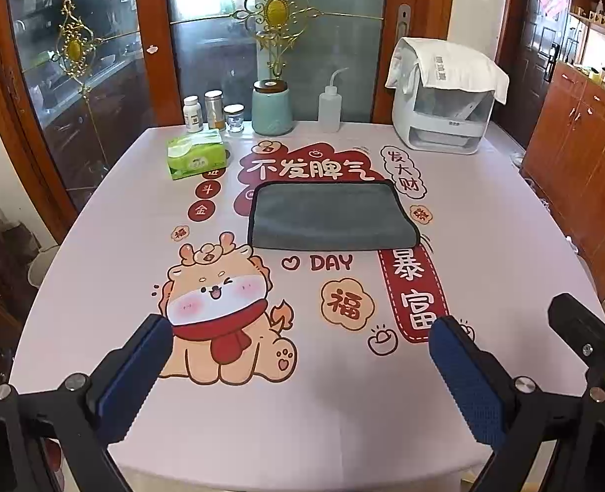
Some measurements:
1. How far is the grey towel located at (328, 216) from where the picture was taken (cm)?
55.5
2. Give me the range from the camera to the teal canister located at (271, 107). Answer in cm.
71.7
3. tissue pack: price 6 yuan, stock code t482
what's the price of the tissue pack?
6 yuan
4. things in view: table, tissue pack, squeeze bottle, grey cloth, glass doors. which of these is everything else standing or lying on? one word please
table
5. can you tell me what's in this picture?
a robot's two grippers reach over a round table with a cartoon-printed tablecloth, a grey cloth lying in the middle and some bottles and a tissue pack near the back.
